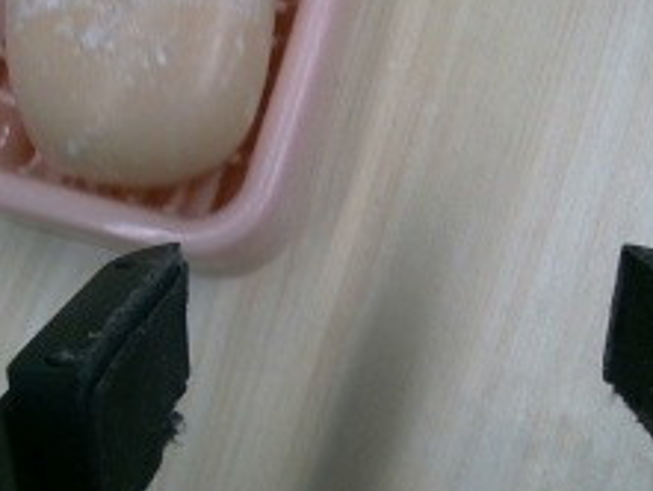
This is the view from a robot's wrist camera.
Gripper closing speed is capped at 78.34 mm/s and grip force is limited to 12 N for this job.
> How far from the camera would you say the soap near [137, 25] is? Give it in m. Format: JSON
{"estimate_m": 0.127}
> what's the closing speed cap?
78.34 mm/s
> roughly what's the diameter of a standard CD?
About 12 cm
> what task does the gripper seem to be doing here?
Likely picking or placing soap
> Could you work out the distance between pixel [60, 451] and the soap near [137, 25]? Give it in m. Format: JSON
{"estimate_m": 0.088}
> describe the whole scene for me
A pink plastic dish with a reddish ridged inside sits partly in view at the upper left, holding a pale, rounded bar with white flecks on it. The surface underneath is light with a streaky wood grain and is otherwise clear. Two worn black gripper fingers show at the lower left and right edge, with nothing between them.
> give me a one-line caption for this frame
Two black gripper fingers are open above a light wood-grain surface, with a pale rounded bar that looks like soap in a pink dish at the upper left.
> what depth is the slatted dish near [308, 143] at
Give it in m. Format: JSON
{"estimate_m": 0.143}
